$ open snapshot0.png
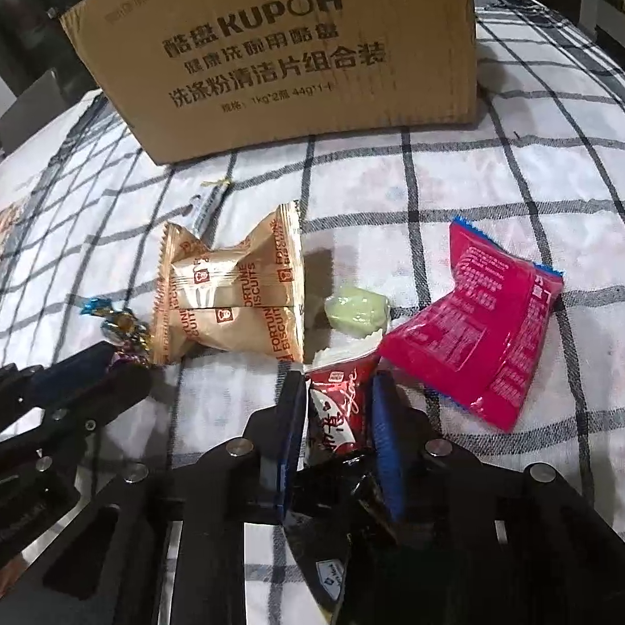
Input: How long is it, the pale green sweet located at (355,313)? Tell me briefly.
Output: I'd say 28mm.
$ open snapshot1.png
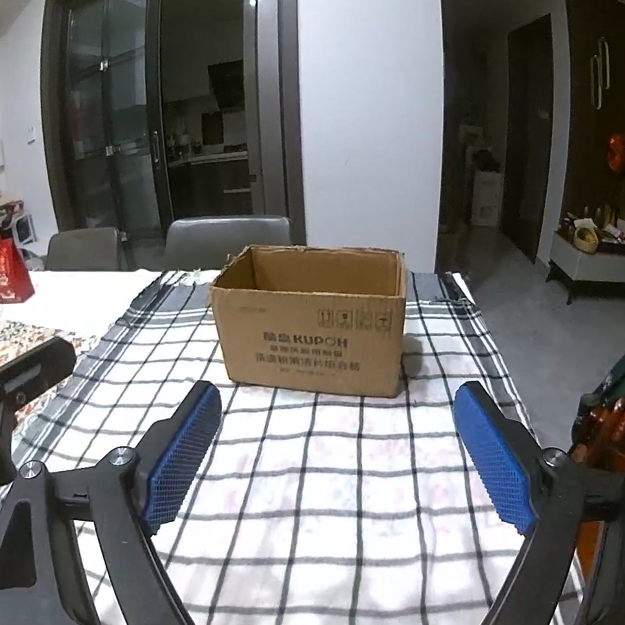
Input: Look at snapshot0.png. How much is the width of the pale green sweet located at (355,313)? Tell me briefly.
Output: Best guess: 20mm.
